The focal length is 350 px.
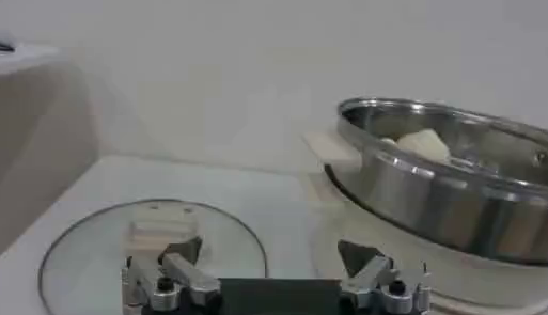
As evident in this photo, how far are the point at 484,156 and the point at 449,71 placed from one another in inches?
9.08

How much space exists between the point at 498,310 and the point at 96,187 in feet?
1.96

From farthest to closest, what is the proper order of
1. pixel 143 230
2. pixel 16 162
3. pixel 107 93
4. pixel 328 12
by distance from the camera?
pixel 16 162 → pixel 107 93 → pixel 328 12 → pixel 143 230

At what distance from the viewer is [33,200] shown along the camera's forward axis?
784mm

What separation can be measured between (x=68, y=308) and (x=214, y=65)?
18.18 inches

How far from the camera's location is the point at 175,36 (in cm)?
64.1

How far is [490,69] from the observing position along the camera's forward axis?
67.7 cm

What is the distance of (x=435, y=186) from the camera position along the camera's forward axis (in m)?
0.30

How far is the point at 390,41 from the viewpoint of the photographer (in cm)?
65.0

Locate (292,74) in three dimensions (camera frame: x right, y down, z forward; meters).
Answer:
(0.033, -0.158, 0.672)

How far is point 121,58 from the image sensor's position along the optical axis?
656 mm

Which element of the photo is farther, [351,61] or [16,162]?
[16,162]

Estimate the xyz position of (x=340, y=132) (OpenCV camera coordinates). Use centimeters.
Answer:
(7.2, -2.7, 39.4)

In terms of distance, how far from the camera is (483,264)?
0.31 m

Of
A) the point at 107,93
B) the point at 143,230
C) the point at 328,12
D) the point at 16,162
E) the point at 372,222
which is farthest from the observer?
the point at 16,162

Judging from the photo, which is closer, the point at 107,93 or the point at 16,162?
the point at 107,93

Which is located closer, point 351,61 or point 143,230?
point 143,230

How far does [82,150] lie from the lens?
2.414 ft

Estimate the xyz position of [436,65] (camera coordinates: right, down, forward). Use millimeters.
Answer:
(300, -171, 670)

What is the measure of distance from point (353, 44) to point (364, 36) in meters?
0.02

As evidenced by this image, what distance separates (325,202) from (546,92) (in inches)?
22.88

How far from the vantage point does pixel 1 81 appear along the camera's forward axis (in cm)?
66.8

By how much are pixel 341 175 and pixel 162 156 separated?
1.537 feet
